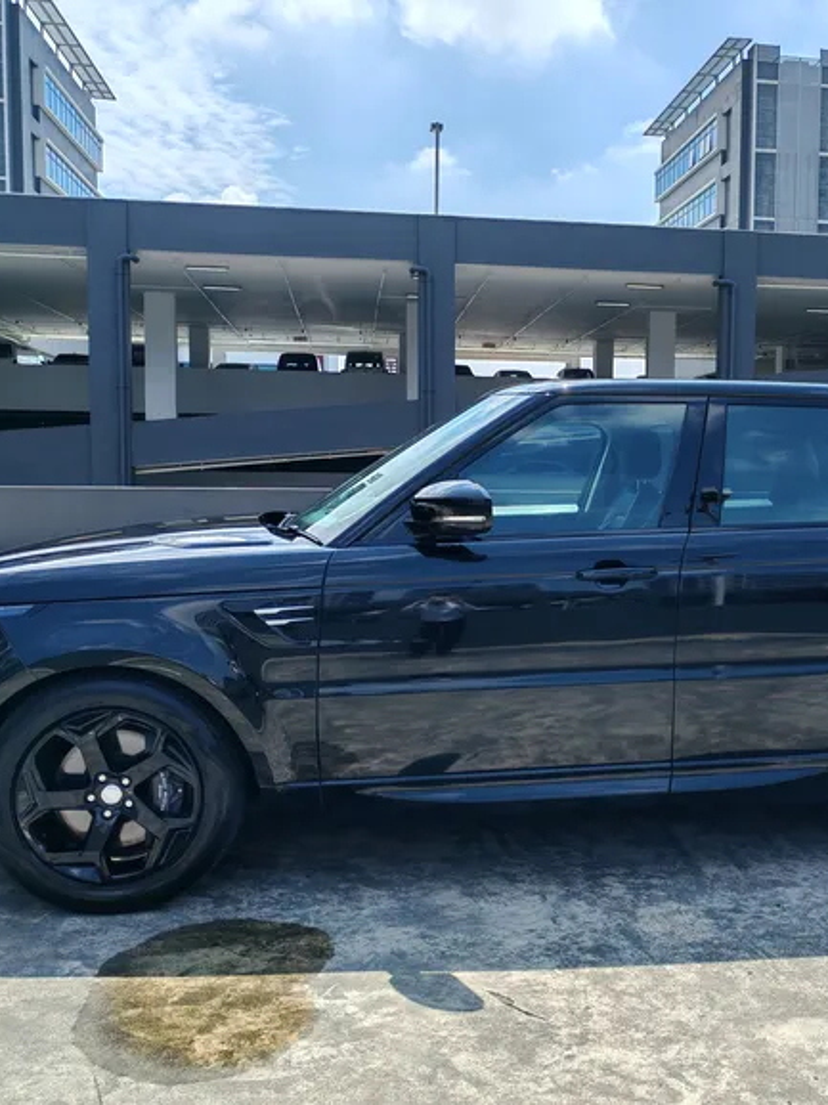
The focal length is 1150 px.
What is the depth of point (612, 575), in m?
3.699
